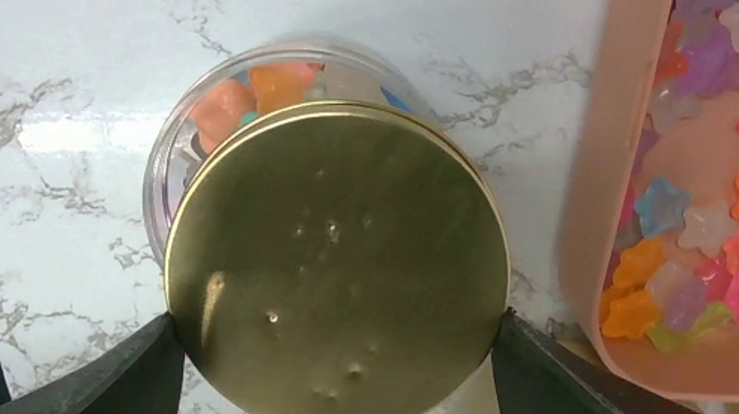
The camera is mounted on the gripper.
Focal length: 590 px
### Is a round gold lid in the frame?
yes

